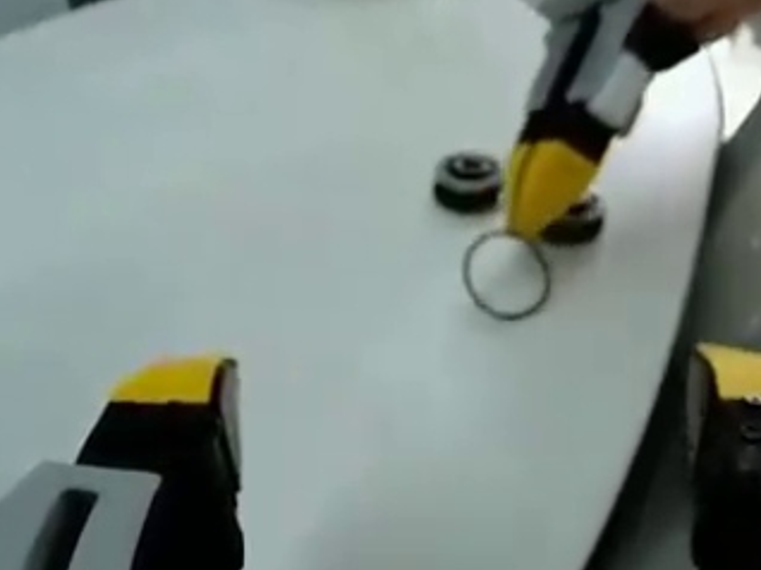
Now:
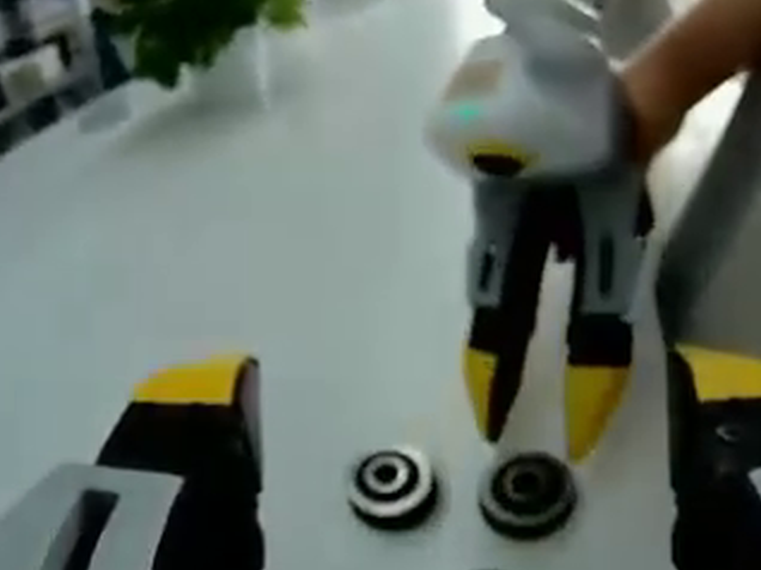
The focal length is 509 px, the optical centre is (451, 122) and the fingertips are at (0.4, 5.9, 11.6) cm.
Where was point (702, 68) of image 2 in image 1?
out of view
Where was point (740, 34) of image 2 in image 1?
out of view
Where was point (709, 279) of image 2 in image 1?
[750, 172]
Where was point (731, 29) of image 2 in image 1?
out of view
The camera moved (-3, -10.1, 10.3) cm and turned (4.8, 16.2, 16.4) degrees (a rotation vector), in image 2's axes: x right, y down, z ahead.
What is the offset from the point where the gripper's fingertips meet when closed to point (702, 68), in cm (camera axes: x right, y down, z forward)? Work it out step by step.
Same point in image 1: out of view, so can't triangulate
Estimated depth ≈ 26.8 cm
Right of the camera ≈ 14.5 cm
Down from the camera ≈ -3.1 cm
From the fingertips = (right, down, depth) - fingertips = (14.5, -3.1, 26.8) - (0.4, 5.9, 11.6) = (14.1, -9.0, 15.2) cm
Would the fingertips close on that exact spot? no
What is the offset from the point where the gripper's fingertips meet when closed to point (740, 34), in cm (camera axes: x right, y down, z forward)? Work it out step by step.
Same point in image 1: out of view, so can't triangulate
Estimated depth ≈ 25.5 cm
Right of the camera ≈ 16.6 cm
Down from the camera ≈ -5.0 cm
From the fingertips = (right, down, depth) - fingertips = (16.6, -5.0, 25.5) - (0.4, 5.9, 11.6) = (16.2, -10.9, 13.9) cm
Would the fingertips close on that exact spot? no
